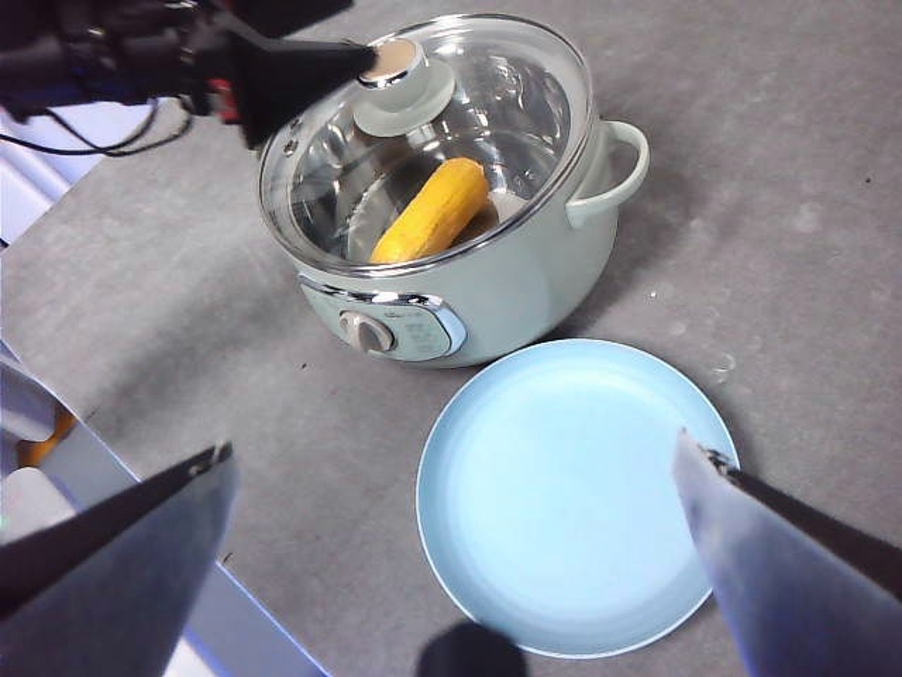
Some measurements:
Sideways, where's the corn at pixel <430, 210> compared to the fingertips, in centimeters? left: 2.2
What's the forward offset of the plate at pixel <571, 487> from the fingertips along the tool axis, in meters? 0.233
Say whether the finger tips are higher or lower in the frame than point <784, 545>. Higher.
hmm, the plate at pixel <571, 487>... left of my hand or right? right
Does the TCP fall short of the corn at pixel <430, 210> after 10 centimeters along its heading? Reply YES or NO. YES.
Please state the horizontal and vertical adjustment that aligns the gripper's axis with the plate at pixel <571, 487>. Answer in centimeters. right: 7.1, down: 16.8
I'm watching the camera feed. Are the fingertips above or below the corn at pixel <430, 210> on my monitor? Below.
